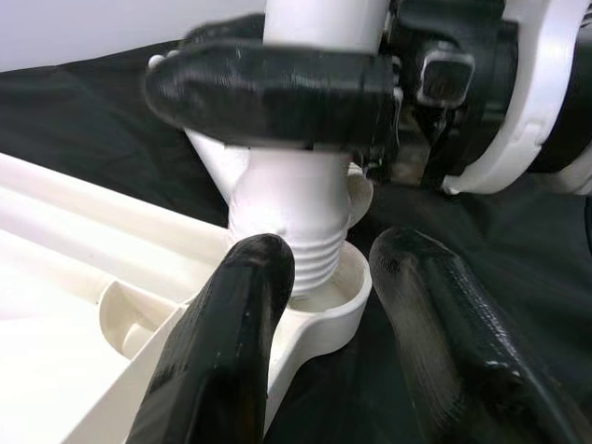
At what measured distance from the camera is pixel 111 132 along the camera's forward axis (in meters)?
0.335

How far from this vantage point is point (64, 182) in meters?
0.237

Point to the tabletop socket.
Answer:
(323, 297)

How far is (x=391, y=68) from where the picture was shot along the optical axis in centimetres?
9.1

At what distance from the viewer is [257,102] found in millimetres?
90

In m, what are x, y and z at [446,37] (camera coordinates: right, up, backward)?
(0.037, 0.045, -0.092)

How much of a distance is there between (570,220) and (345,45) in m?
0.242

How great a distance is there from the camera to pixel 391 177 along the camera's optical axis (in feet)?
0.397

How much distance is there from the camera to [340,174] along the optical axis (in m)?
0.128

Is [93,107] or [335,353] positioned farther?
[93,107]

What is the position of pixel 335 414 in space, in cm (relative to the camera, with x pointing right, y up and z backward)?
(1.5, -7.4, -14.4)

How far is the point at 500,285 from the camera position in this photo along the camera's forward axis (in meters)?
0.202

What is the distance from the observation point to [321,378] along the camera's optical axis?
0.156m

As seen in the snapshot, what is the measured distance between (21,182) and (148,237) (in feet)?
0.342

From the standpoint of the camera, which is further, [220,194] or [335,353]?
[220,194]

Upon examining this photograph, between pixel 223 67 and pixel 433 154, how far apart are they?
6.4 centimetres

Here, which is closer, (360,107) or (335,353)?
(360,107)

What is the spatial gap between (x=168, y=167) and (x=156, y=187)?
0.028 meters
